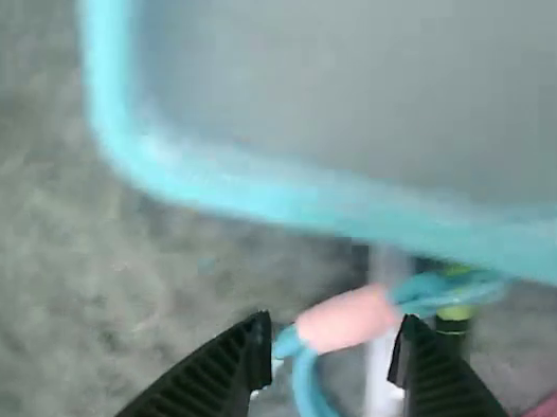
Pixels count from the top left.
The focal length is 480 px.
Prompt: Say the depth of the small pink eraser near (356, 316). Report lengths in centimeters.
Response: 14.7cm

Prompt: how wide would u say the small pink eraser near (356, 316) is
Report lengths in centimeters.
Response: 1.7cm

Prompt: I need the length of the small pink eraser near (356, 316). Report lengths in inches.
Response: 1.2in

